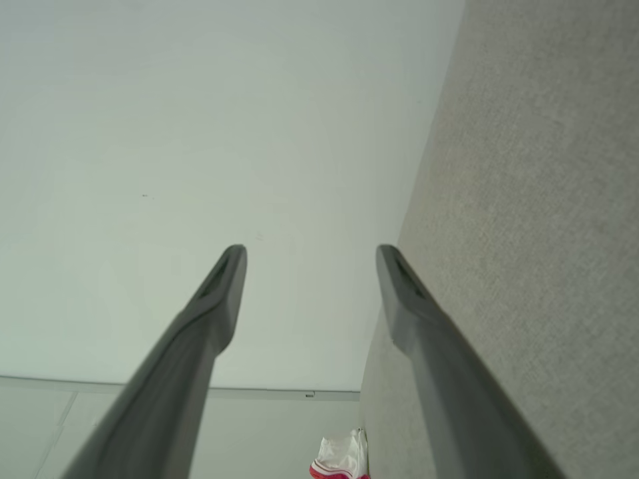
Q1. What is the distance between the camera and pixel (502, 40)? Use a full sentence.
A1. From the lens, pixel (502, 40) is about 23.9 cm away.

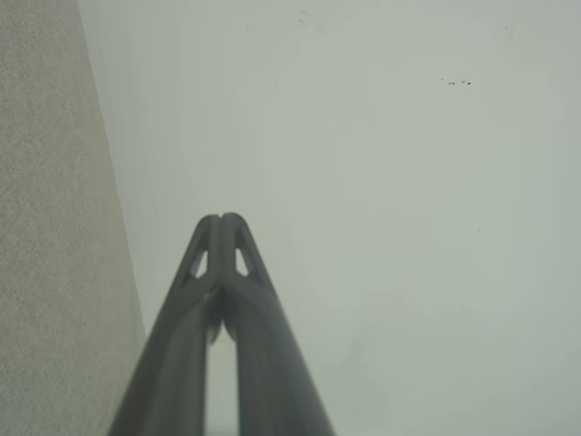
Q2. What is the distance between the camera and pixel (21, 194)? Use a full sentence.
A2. From the lens, pixel (21, 194) is about 21.8 cm away.

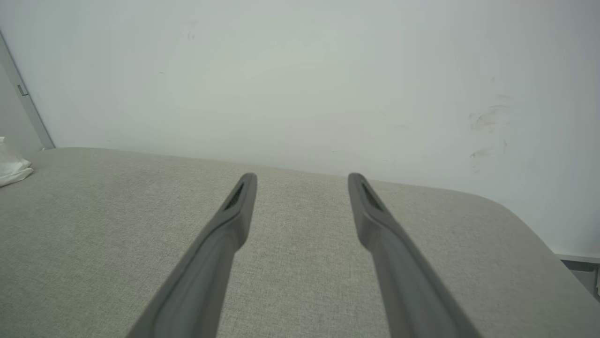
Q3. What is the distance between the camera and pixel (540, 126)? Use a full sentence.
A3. From the lens, pixel (540, 126) is about 52.5 cm away.

